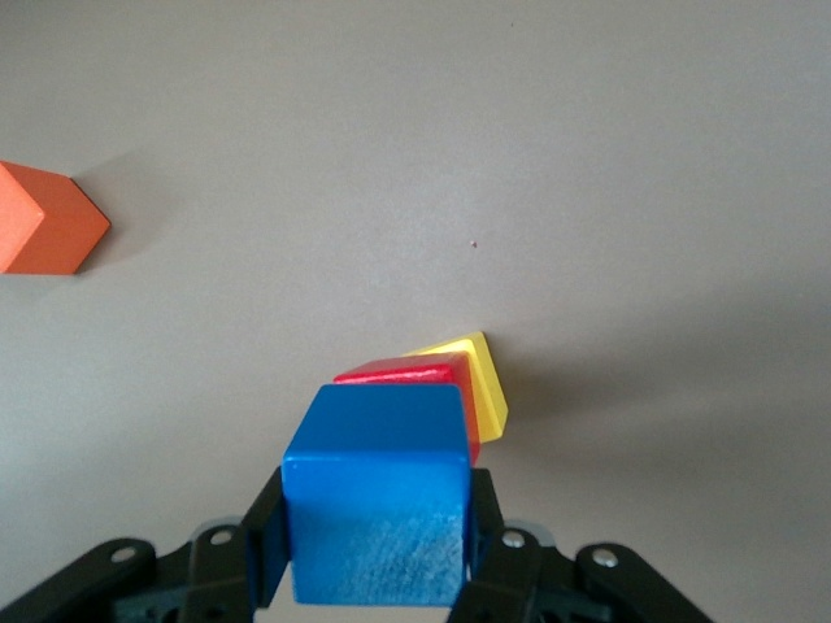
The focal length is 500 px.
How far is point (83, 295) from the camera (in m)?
0.352
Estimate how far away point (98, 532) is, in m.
0.357
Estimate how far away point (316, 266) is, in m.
0.308
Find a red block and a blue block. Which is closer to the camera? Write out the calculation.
Red block: pixel (446, 366), depth ≈ 19.7 cm
Blue block: pixel (377, 461), depth ≈ 13.6 cm
Compare the depths: 13.6 < 19.7
Closer to the camera: blue block
